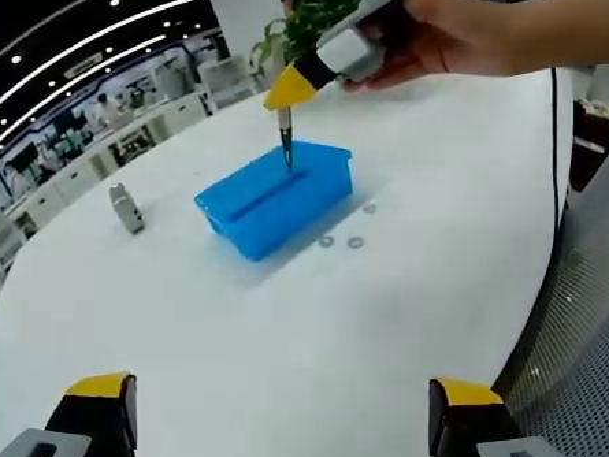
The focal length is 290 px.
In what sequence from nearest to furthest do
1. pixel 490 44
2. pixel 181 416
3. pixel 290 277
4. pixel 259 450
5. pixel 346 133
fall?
pixel 490 44 → pixel 259 450 → pixel 181 416 → pixel 290 277 → pixel 346 133

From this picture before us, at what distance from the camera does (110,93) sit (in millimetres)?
3937

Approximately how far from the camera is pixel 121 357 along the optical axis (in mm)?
232

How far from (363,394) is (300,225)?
0.195 metres

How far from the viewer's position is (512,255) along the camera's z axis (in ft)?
0.705

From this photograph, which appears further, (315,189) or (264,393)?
(315,189)

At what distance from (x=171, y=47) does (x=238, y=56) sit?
301.2 cm

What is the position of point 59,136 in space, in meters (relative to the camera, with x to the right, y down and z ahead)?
(-4.300, -1.714, 3.555)

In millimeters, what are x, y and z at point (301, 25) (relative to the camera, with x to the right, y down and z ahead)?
(2, -502, 585)

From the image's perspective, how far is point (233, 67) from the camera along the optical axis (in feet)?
8.149

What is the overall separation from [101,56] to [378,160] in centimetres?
576.8

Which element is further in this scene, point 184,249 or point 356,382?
point 184,249

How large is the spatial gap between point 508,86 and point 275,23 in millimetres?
686

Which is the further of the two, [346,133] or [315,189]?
[346,133]

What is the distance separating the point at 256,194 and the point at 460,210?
260 mm

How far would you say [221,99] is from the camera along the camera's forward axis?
99.59 inches

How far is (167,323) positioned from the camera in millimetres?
258

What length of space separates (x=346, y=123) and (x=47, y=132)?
562.6 centimetres

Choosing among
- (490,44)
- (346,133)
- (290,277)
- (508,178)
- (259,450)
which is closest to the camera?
(490,44)

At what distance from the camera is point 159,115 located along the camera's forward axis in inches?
90.02

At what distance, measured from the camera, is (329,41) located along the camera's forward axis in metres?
0.153

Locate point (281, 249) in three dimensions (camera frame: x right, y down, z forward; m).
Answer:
(-0.024, 0.023, 0.305)

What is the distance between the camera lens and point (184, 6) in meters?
3.922
